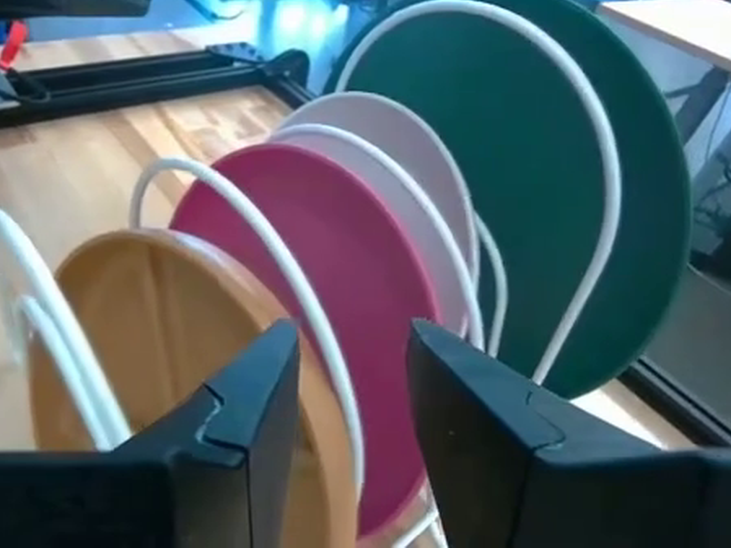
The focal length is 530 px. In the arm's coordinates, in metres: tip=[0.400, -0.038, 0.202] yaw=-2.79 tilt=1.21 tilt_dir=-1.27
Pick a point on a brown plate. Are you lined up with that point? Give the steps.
Brown plate: at (171, 304)
Spot straight below the gripper: (317, 507)
Gap right in the image: about -0.058 m
Gap up in the image: about 0.068 m
Image right, in the arm's axes = (cos(yaw), sin(yaw)) = (cos(-2.79), sin(-2.79)) = (-0.939, -0.344)
Image up, in the arm's axes = (-sin(yaw), cos(yaw)) = (0.344, -0.939)
Move = gap right * image right + gap up * image up = -0.058 * (-0.939, -0.344) + 0.068 * (0.344, -0.939) = (0.078, -0.044) m
Target = tip + move = (0.400, -0.038) + (0.078, -0.044) = (0.478, -0.082) m
Distance to move = sqrt(0.078^2 + (-0.044)^2) = 0.090 m
Lined up (within 0.02 m)? 0.090 >= 0.02, so no
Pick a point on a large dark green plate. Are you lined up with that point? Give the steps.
Large dark green plate: at (450, 62)
Spot straight below the gripper: (317, 507)
Gap right in the image: about 0.058 m
Gap up in the image: about 0.198 m
Image right, in the arm's axes = (cos(yaw), sin(yaw)) = (cos(-2.79), sin(-2.79)) = (-0.939, -0.344)
Image up, in the arm's axes = (-sin(yaw), cos(yaw)) = (0.344, -0.939)
Move = gap right * image right + gap up * image up = 0.058 * (-0.939, -0.344) + 0.198 * (0.344, -0.939) = (0.014, -0.206) m
Target = tip + move = (0.400, -0.038) + (0.014, -0.206) = (0.414, -0.244) m
Distance to move = sqrt(0.014^2 + (-0.206)^2) = 0.206 m
Lined up (within 0.02 m)? 0.206 >= 0.02, so no
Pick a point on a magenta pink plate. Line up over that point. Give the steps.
Magenta pink plate: at (331, 220)
Spot straight below the gripper: (317, 507)
Gap right in the image: about 0.003 m
Gap up in the image: about 0.117 m
Image right, in the arm's axes = (cos(yaw), sin(yaw)) = (cos(-2.79), sin(-2.79)) = (-0.939, -0.344)
Image up, in the arm's axes = (-sin(yaw), cos(yaw)) = (0.344, -0.939)
Move = gap right * image right + gap up * image up = 0.003 * (-0.939, -0.344) + 0.117 * (0.344, -0.939) = (0.037, -0.111) m
Target = tip + move = (0.400, -0.038) + (0.037, -0.111) = (0.437, -0.149) m
Distance to move = sqrt(0.037^2 + (-0.111)^2) = 0.117 m
Already lined up (within 0.02 m)? 0.117 >= 0.02, so no
